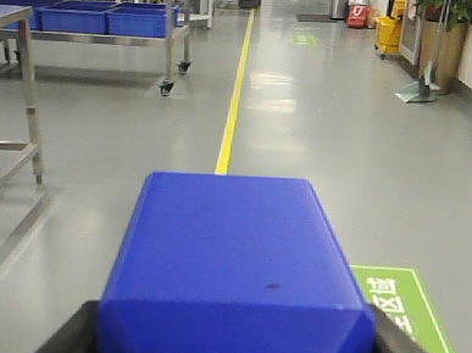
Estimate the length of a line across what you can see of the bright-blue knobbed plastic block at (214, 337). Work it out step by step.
Real span ~ 4.4 cm
Opposite edges: (99, 341), (373, 332)
Span in pixels = sqrt((373 - 99)**2 + (341 - 332)**2) = 274 px
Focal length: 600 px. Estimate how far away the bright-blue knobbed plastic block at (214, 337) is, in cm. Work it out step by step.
Depth = focal length * real span / span in pixels = 600 * 4.4 / 274 = 9.6 cm
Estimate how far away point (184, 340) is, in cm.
9.2
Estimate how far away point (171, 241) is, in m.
0.117
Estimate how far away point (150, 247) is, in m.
0.114
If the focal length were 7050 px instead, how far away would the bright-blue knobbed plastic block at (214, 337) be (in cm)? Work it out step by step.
Depth = focal length * real span / span in pixels = 7050 * 4.4 / 274 = 113.2 cm
